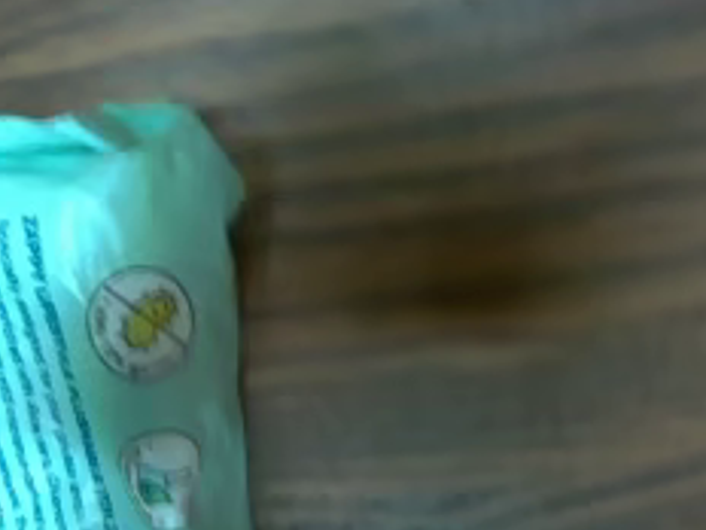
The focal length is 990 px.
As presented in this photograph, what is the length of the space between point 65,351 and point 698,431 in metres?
0.09

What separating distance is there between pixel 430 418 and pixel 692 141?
4.9 centimetres

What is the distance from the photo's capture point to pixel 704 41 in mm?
134

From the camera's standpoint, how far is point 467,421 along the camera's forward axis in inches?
5.58

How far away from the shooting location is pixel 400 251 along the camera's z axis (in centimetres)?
13.9

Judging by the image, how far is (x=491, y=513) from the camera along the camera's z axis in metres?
0.14

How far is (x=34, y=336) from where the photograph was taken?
0.392ft

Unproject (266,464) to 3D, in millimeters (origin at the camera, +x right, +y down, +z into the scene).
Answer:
(-13, 29, 143)

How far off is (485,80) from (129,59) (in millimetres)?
48

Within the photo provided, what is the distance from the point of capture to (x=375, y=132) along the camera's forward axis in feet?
0.45

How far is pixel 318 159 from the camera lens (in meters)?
0.14

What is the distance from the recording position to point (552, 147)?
13.6 centimetres

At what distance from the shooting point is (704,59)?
5.30 inches

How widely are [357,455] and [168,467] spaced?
3.0cm

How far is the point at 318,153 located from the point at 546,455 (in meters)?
0.05

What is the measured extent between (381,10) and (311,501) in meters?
0.07

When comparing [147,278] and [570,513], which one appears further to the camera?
[570,513]

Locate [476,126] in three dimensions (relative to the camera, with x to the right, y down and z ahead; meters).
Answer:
(0.015, -0.018, 0.136)

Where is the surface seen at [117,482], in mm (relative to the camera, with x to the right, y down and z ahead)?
(-31, 28, 124)
